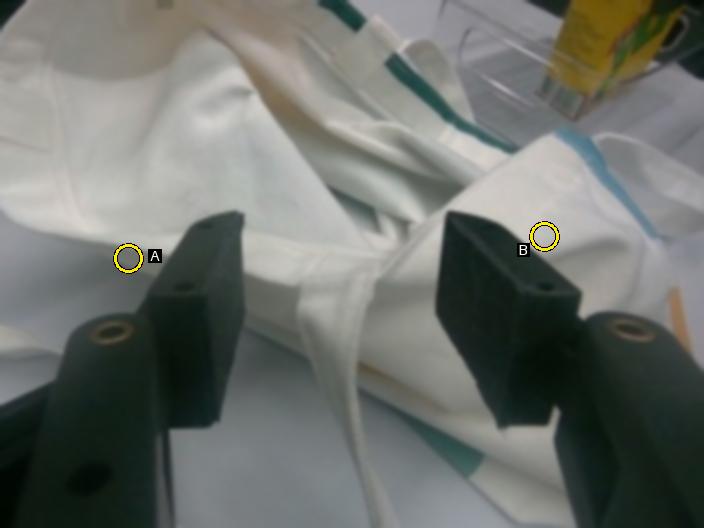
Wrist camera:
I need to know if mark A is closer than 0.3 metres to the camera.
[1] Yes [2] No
[1]
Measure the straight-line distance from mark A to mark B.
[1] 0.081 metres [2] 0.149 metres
[2]
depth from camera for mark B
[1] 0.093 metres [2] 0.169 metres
[2]
